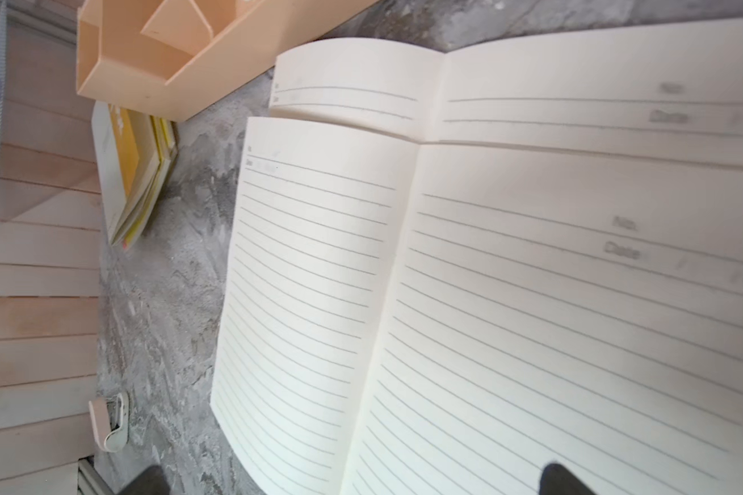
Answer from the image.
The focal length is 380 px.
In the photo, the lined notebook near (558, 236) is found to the right of the gripper.
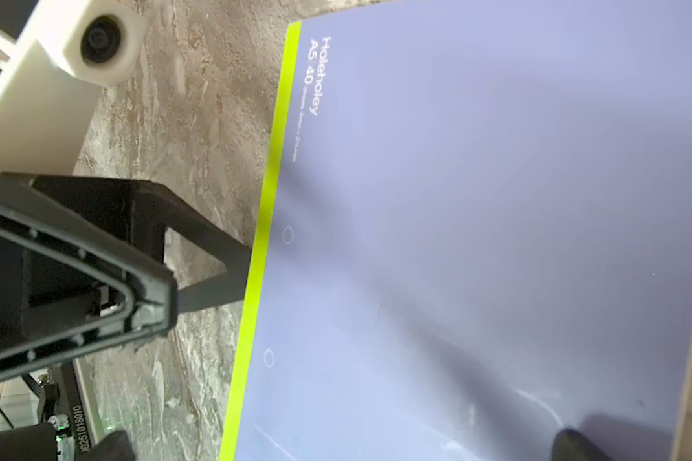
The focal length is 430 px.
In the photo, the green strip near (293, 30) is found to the left of the gripper.
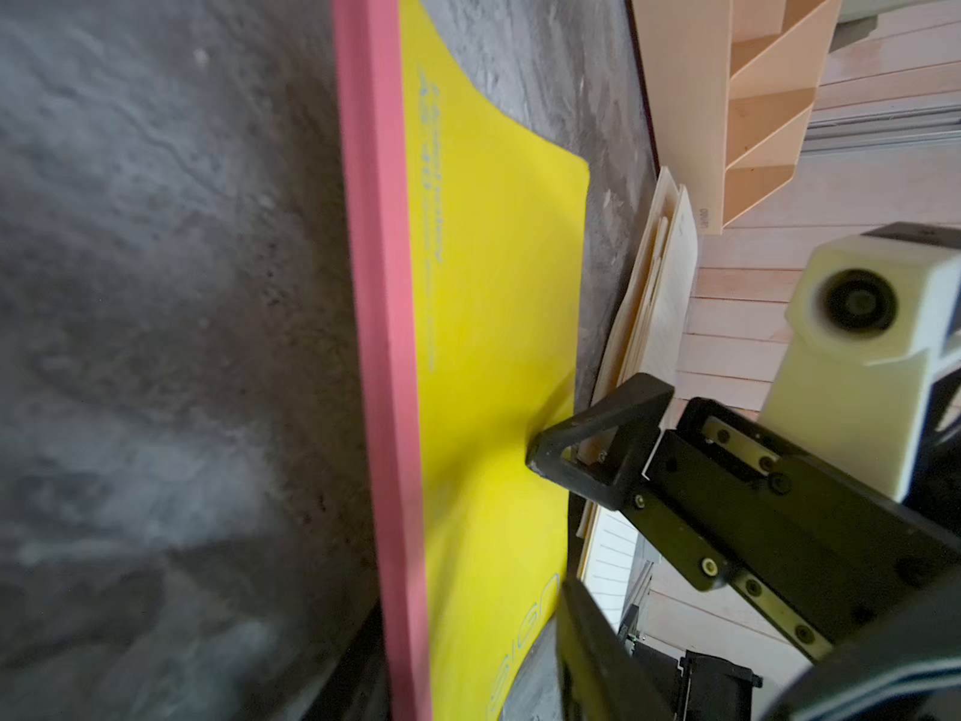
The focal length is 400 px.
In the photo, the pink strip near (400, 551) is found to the left of the gripper.
